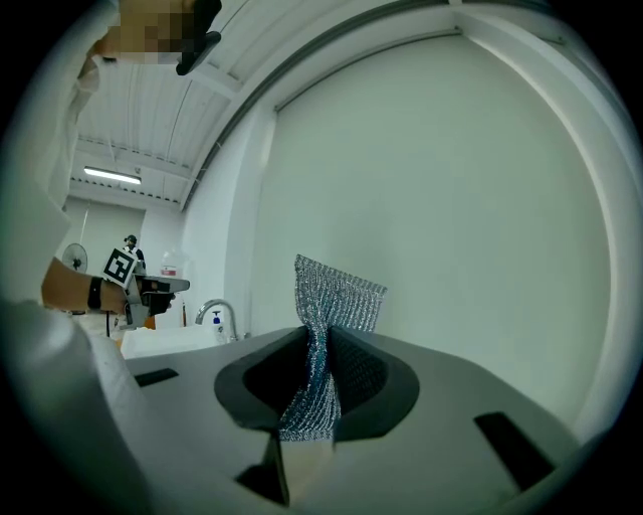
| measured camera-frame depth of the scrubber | 116 millimetres |
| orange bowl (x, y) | can't see any orange bowl |
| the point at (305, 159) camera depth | 675 millimetres |
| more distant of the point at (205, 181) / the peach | peach not found |
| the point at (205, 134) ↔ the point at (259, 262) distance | 2109 millimetres |
